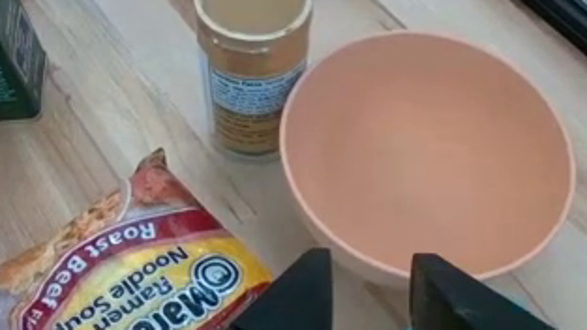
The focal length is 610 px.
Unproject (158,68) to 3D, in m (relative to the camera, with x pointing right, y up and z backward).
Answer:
(-0.090, 0.065, -0.415)

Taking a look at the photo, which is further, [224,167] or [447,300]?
[224,167]

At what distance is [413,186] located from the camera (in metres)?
0.362

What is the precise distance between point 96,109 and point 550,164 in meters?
0.275

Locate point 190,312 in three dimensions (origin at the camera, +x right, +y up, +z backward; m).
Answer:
(-0.046, -0.066, -0.275)

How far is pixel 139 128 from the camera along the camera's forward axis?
1.277 feet

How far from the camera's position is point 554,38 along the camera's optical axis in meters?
0.449

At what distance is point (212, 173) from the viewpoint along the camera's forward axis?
0.374m

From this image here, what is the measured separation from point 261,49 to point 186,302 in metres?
0.122

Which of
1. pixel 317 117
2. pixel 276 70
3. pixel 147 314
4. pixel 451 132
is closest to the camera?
pixel 147 314

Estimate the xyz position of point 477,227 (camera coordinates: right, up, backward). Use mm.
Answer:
(103, -35, -337)

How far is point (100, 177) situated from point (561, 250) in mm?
280

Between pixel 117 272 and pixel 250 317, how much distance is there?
22.0cm

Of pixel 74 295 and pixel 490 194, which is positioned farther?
pixel 490 194

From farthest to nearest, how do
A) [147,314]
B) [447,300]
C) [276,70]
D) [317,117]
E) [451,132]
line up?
[451,132], [317,117], [276,70], [147,314], [447,300]

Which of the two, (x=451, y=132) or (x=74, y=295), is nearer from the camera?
(x=74, y=295)

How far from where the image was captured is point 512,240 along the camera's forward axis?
11.78 inches

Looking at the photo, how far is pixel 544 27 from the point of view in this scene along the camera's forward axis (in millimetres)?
456

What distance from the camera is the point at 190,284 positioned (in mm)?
282

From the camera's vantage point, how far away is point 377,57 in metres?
0.344

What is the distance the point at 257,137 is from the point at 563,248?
7.65 inches

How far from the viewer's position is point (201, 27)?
0.293 meters

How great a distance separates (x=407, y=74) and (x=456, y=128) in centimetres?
4.4
